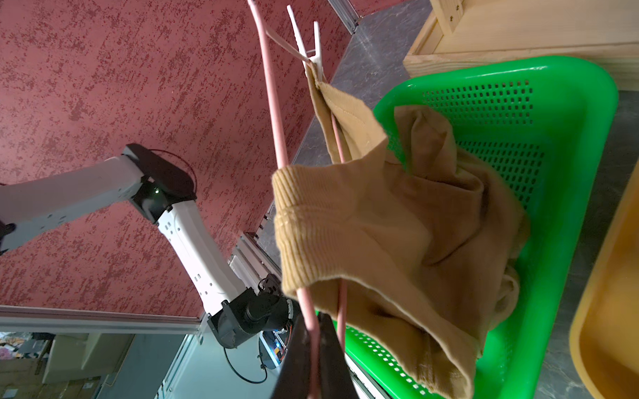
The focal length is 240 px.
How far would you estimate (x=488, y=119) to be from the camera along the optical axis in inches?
13.80

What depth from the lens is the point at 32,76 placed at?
40.0 centimetres

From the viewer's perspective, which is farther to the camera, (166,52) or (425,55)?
(166,52)

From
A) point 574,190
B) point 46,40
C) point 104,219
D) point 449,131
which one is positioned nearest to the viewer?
point 574,190

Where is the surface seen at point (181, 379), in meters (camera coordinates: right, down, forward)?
(-0.404, 0.490, 0.690)

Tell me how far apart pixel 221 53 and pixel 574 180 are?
0.67m

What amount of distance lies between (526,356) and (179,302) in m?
0.77

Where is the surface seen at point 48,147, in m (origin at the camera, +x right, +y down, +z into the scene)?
(-0.527, -0.093, 0.438)

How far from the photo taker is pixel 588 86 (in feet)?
0.76

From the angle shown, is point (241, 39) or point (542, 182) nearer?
point (542, 182)

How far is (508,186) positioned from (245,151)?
23.56 inches

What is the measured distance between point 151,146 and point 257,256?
14.32 inches

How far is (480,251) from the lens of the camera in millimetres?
272

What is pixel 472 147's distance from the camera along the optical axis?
375 millimetres

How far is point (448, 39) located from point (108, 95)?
2.287 feet

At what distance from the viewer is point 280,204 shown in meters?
0.09

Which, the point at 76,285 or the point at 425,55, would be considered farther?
the point at 76,285

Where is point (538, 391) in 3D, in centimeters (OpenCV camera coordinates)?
(22.4, 18.4, 25.7)

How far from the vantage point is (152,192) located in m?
0.39

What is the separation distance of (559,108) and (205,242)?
0.51 m

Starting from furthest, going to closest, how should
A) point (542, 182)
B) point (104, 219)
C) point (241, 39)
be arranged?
point (241, 39), point (104, 219), point (542, 182)

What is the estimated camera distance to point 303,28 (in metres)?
0.69

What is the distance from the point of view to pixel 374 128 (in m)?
0.14
